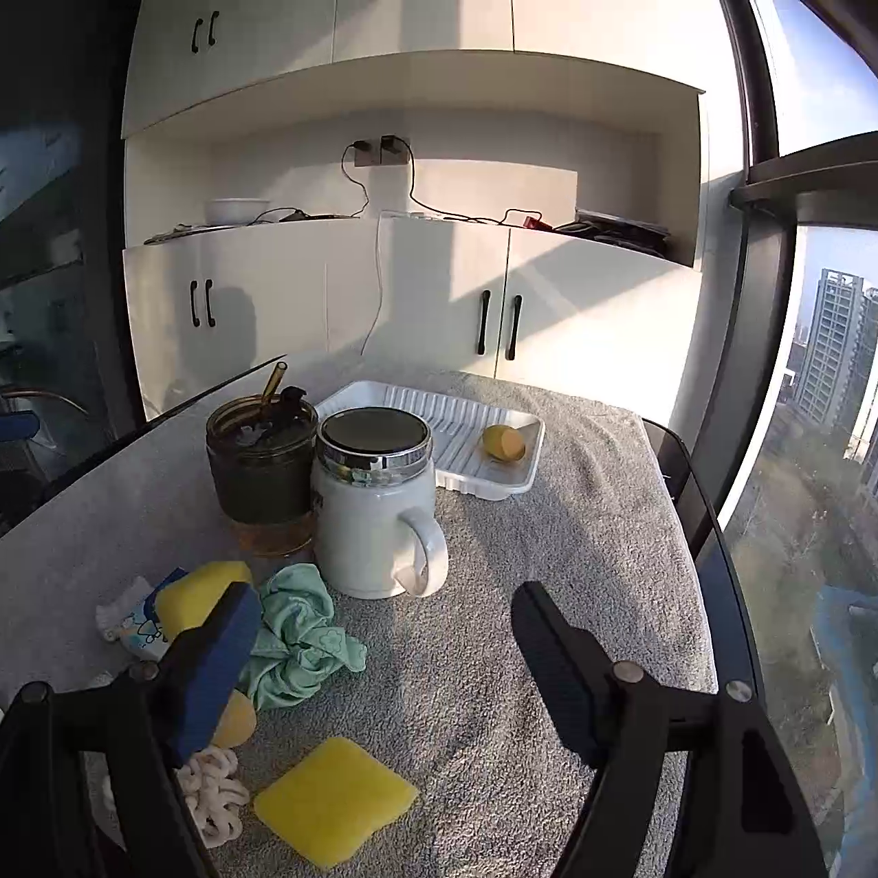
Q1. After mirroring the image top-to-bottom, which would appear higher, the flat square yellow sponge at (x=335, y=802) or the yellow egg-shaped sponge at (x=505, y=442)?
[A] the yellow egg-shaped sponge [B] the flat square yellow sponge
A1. [B]

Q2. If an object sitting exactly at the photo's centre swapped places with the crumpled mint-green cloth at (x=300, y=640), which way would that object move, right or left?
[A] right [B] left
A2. [B]

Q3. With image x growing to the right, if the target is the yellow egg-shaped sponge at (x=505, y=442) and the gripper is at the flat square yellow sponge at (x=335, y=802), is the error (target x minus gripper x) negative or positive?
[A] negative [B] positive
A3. [B]

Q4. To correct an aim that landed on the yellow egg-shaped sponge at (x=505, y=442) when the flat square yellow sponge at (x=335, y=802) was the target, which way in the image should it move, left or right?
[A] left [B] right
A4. [A]

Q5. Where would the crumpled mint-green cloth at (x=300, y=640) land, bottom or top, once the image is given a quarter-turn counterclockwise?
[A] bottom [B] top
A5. [A]

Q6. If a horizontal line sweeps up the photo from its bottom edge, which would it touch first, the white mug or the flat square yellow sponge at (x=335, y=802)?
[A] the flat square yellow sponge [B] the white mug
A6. [A]

